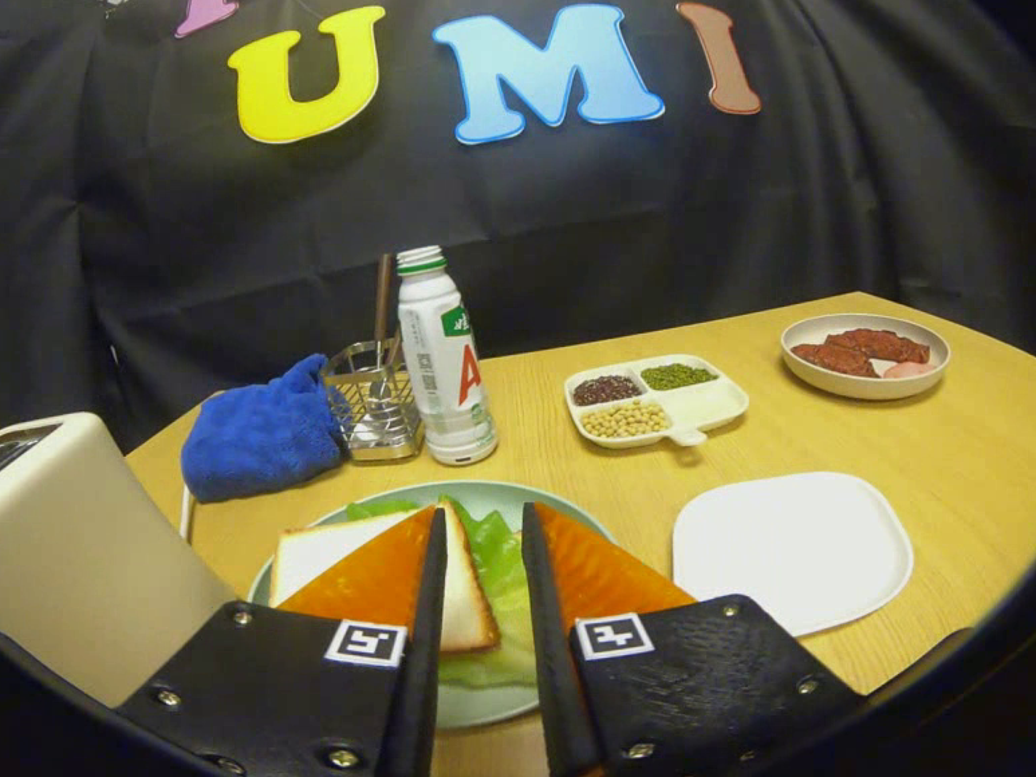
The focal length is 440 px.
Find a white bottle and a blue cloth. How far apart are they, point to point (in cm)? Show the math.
White bottle: at (444, 371), depth ~ 34.3 cm
Blue cloth: at (262, 428), depth ~ 37.9 cm
Offset in the image plane ~ 19.6 cm
Depth offset = 37.9 - 34.3 = 3.6 cm
Straight-line distance = sqrt(offset in the image plane**2 + depth offset**2) = sqrt(19.6**2 + 3.6**2) = 19.9 cm
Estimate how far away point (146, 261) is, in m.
0.681
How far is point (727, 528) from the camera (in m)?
0.205
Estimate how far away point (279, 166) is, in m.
0.638
